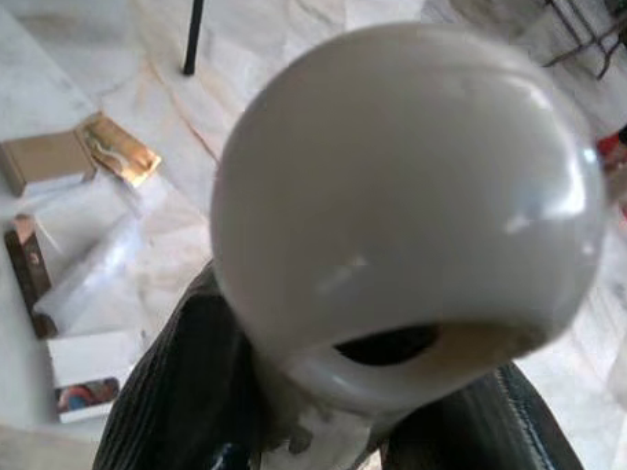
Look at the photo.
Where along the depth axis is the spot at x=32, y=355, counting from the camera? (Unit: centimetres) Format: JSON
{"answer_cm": 71.9}
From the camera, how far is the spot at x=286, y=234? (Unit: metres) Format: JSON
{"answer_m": 0.057}
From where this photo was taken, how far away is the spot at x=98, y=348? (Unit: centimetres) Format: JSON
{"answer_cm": 77.1}
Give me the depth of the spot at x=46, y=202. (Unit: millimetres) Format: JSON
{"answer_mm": 826}
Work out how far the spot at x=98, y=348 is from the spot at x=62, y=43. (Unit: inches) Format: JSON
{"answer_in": 22.3}
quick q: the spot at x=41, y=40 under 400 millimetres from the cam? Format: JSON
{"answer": false}
